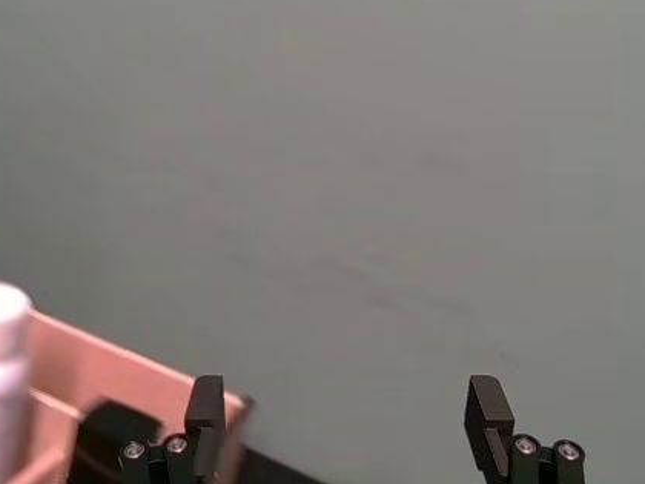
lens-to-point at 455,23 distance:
427 mm.
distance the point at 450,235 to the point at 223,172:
195 mm.
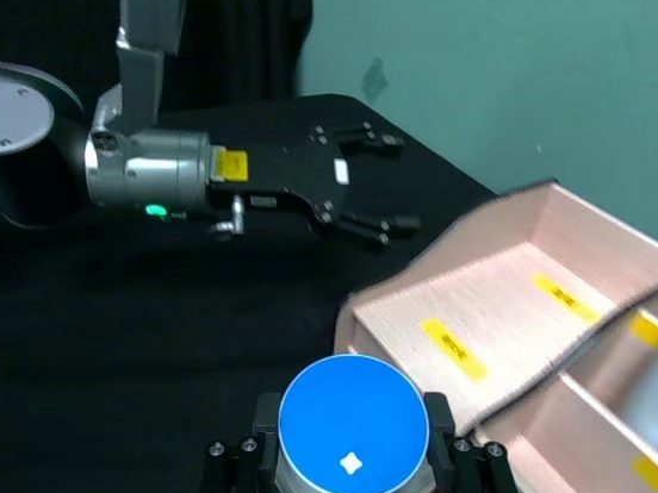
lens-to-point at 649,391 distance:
218 mm.
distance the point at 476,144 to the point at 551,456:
454 mm.
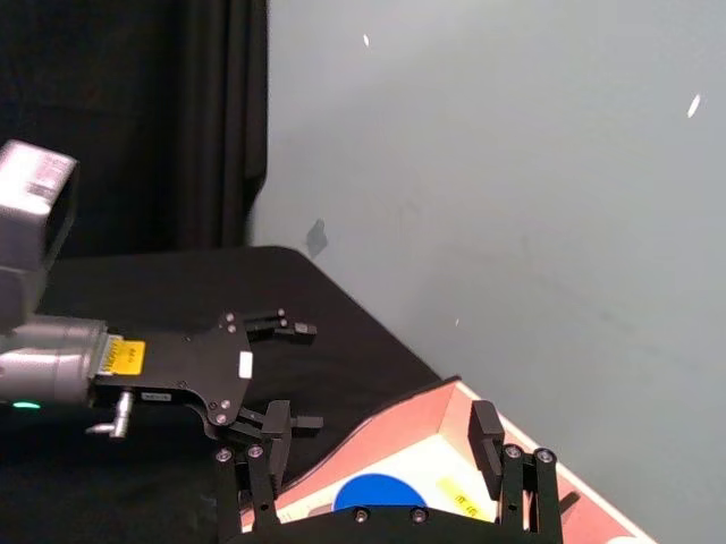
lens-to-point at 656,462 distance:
388 mm.
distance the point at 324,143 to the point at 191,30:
336 mm.
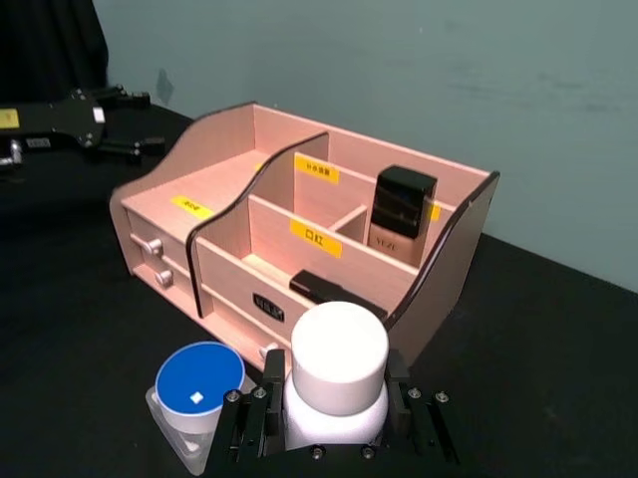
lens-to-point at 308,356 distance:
130 mm.
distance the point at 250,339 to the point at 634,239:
399 mm.
